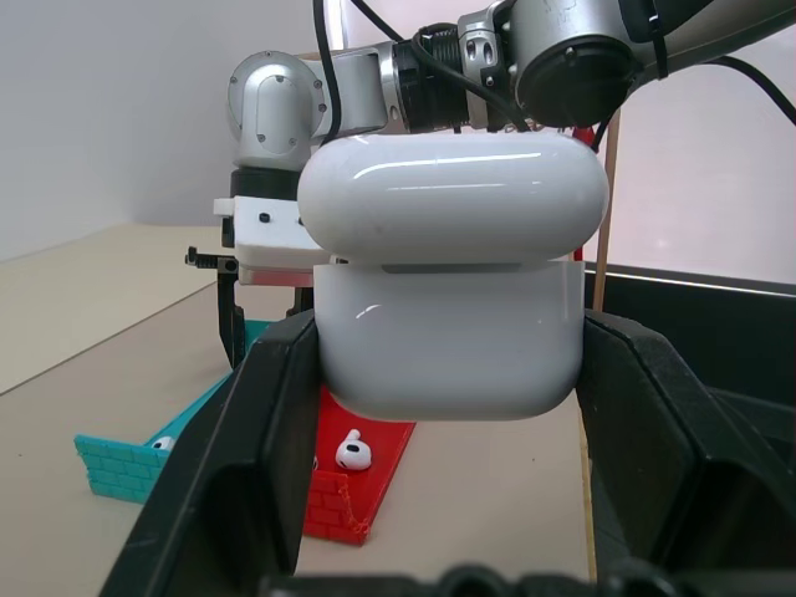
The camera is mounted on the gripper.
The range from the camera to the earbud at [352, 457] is 23 cm.
